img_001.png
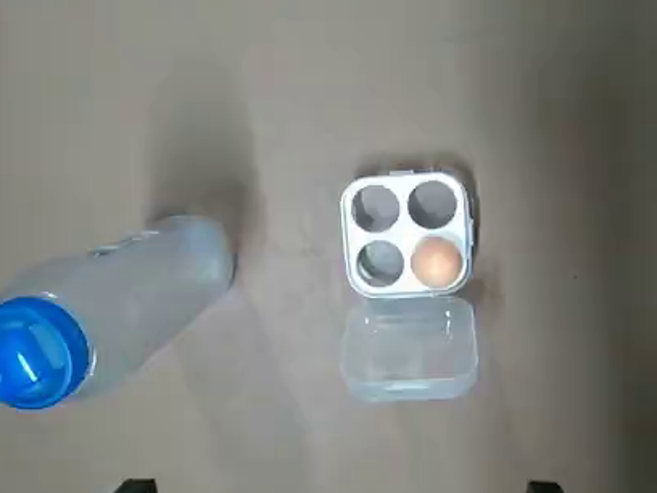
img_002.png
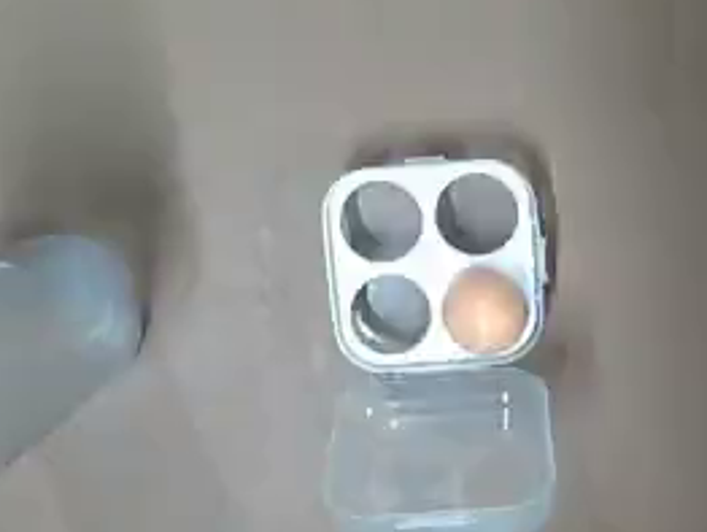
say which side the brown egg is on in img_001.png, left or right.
Right
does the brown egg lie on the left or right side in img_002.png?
Right
